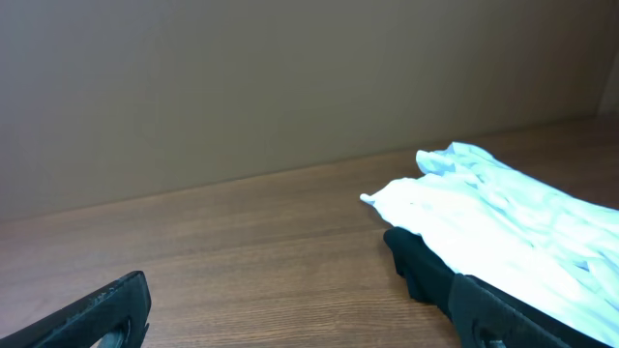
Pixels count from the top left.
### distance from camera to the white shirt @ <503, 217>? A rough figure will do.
It's 0.35 meters away.

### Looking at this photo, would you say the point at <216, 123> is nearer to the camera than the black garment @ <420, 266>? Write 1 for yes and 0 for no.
0

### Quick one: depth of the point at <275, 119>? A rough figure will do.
Estimated at 0.59 meters.

